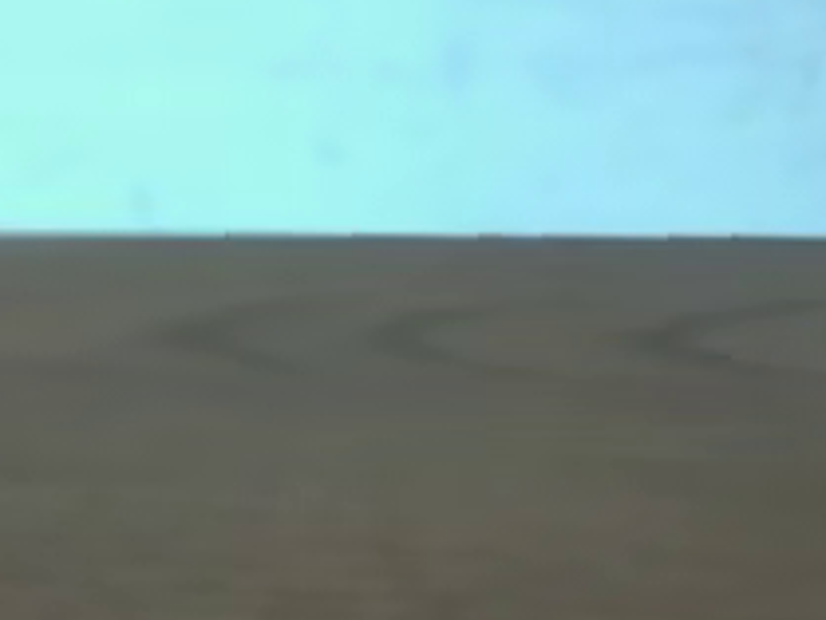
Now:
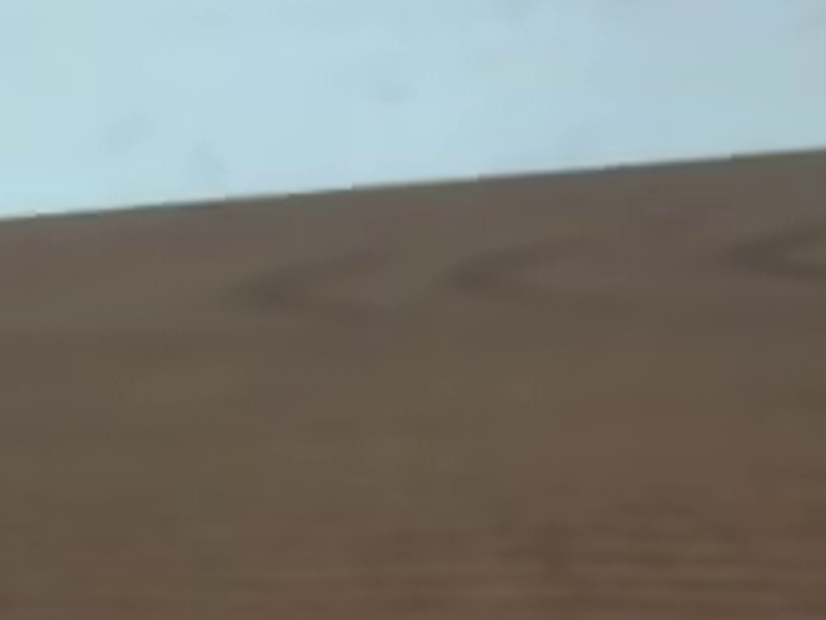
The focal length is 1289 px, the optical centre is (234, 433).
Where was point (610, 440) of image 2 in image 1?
[509, 511]
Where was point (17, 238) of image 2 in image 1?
out of view
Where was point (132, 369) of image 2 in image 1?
[57, 401]
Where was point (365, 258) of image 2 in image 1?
[290, 307]
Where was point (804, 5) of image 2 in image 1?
[720, 101]
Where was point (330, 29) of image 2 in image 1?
[272, 80]
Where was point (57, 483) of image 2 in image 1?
out of view
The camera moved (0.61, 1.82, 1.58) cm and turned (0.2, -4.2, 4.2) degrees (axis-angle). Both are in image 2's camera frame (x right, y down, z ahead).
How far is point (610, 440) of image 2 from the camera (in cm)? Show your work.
Match in image 1: (509, 511)
Lens distortion: small
Corrected for the turn = (509, 511) rotated by (-0.2, 4.2, -4.2) degrees = (615, 493)
Shift in y = 493 - 440 = 53 px
Pixels from centre = 493 - 433 = 60 px
Depth = (focal length · move down - pixels from centre · move ahead) / shift = (1289 · 1.82 - 60 · 1.58) / 53 = (2345.98 - 94.8) / 53 = 2251.18 / 53 = 42.5 cm
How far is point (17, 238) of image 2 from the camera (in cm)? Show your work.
Match in image 1: out of view, so can't triangulate
Depth by eye ≈ 60.8 cm
